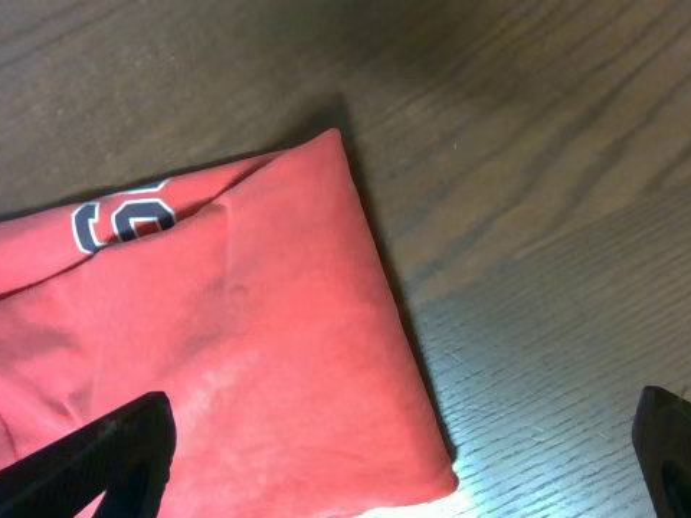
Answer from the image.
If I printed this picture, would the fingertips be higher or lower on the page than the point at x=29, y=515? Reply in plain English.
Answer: In the picture, the fingertips appear higher than the point at x=29, y=515.
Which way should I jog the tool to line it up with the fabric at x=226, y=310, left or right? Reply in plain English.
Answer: The lateral correction needed for the fabric at x=226, y=310 is to the left.
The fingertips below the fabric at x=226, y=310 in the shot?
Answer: Yes.
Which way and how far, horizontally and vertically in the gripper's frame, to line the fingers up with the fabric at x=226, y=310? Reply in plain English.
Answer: To center the fabric at x=226, y=310 on the tool axis, the gripper moves 7.4 centimetres left and 3.2 centimetres down.
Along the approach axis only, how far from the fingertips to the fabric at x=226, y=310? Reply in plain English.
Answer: The axial distance from the jaws to the fabric at x=226, y=310 is 9.9 centimetres.
